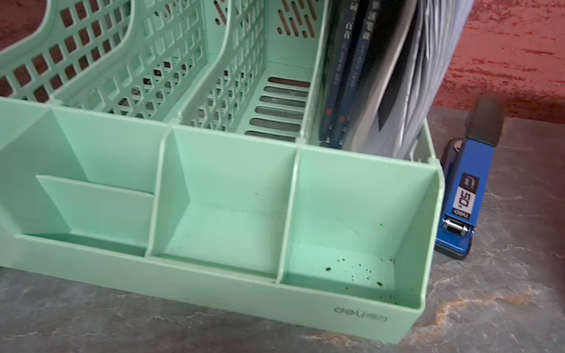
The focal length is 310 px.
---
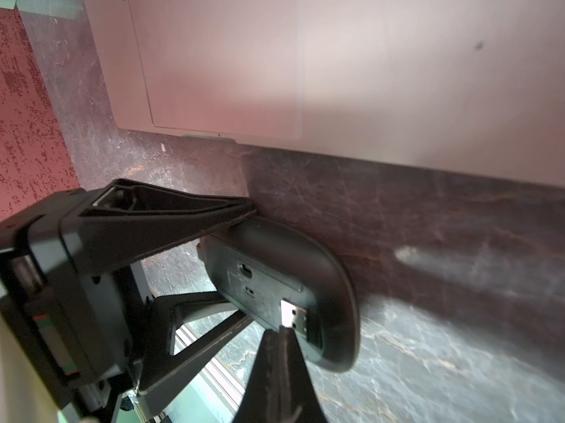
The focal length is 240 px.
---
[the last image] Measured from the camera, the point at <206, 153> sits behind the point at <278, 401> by 9.3 cm.
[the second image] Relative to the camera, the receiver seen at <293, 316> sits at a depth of 10.3 cm.
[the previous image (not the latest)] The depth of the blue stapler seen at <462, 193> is 23.8 cm.
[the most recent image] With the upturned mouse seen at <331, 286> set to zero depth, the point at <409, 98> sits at -2.5 cm.
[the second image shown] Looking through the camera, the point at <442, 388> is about 10.1 cm away.
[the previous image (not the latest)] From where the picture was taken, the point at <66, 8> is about 30.9 cm away.
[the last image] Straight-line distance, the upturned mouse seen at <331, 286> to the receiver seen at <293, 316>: 2.3 cm.
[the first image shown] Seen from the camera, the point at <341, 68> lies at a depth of 23.0 cm.
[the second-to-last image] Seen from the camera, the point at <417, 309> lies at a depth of 16.8 cm.
